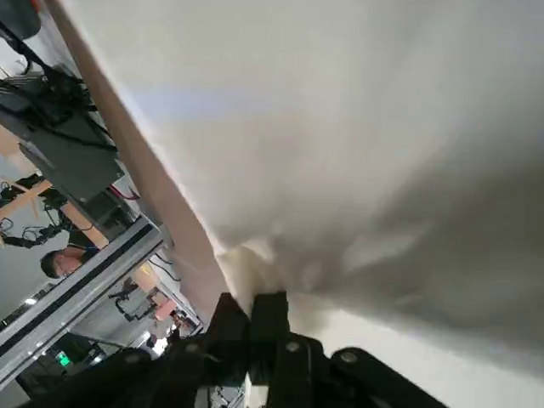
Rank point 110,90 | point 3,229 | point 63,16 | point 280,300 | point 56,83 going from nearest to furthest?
1. point 280,300
2. point 63,16
3. point 110,90
4. point 56,83
5. point 3,229

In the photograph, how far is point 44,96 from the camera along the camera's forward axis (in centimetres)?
28.7

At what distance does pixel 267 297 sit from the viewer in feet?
0.469

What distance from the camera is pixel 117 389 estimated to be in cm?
8.9

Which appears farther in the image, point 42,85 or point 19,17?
point 42,85

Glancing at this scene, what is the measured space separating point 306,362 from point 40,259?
2.943m

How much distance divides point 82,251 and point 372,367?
8.220 feet

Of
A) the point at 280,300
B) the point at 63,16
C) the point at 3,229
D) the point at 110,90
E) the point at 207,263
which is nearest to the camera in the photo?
the point at 280,300

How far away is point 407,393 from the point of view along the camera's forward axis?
0.082 meters

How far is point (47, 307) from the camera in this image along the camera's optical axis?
0.377 m

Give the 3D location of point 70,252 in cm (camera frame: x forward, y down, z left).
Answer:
(219.9, 30.0, 137.9)

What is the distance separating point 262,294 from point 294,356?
0.051m

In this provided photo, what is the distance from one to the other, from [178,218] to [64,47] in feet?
0.553

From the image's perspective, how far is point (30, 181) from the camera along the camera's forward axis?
1060 millimetres

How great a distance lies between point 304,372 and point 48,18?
0.255 m

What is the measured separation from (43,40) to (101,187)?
0.149 m

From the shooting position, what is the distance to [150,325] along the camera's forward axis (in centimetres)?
310.9

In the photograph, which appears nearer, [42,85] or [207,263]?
[42,85]

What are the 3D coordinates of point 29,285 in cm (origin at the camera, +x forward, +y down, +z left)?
(246.3, 58.8, 185.5)

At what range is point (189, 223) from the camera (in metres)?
0.312

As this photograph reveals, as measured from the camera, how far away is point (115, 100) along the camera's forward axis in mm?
225

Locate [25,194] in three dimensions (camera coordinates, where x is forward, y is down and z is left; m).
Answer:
(1.004, -0.041, 0.767)

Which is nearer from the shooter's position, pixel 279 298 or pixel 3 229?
pixel 279 298
